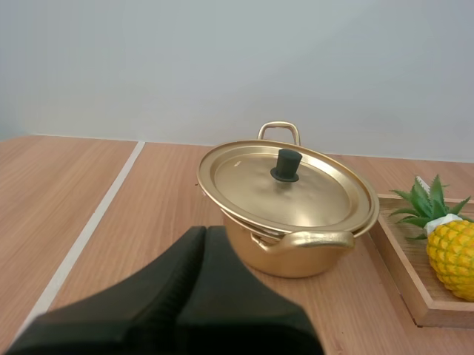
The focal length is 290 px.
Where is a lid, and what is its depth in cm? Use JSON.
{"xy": [278, 186], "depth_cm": 27.1}
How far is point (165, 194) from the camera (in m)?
0.374
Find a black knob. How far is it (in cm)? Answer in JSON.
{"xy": [289, 160], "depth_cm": 27.2}
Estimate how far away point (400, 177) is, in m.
0.453
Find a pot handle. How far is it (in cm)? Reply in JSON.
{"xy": [341, 240], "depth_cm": 21.5}
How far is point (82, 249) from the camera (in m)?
0.285
